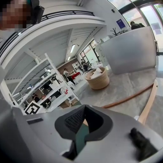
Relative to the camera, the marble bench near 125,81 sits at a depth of 20.2 cm.
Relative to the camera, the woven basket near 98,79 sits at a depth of 23.7 cm.
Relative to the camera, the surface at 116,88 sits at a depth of 20.7 cm.
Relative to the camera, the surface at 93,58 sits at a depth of 443.0 cm.
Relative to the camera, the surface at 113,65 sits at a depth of 27.9 cm.
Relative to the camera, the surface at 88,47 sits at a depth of 405.2 cm.
